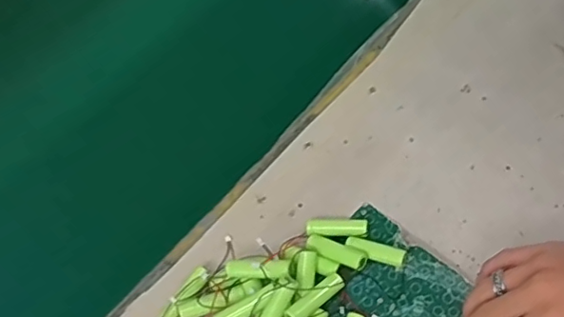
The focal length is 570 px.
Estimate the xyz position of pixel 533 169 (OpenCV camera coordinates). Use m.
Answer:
(0.209, 0.007, 0.452)

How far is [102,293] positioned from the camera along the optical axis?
67.3cm

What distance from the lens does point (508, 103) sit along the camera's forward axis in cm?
49.1

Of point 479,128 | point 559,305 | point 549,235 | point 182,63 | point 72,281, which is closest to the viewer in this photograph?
point 559,305

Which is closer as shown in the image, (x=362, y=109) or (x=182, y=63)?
(x=362, y=109)

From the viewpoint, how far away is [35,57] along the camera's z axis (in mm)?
723

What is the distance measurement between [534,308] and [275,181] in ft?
0.847

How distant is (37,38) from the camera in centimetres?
72.9

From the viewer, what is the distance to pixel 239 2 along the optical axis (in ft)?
2.480

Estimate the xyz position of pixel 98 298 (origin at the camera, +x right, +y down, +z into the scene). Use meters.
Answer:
(-0.189, 0.154, 0.670)

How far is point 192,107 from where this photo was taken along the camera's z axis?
29.93 inches

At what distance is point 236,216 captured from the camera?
50.2cm

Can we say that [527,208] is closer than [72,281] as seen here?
Yes

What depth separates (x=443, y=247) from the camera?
1.446 feet

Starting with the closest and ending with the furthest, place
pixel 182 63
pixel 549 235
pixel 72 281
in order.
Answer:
1. pixel 549 235
2. pixel 72 281
3. pixel 182 63

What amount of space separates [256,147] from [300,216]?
29.0 centimetres

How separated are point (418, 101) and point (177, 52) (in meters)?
0.351

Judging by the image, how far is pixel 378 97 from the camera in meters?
0.522

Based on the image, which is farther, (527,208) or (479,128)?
(479,128)

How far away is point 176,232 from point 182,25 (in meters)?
0.249

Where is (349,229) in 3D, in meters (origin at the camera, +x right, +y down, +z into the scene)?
(0.054, 0.057, 0.455)

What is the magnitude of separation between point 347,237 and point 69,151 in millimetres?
382

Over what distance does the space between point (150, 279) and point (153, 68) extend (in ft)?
1.082
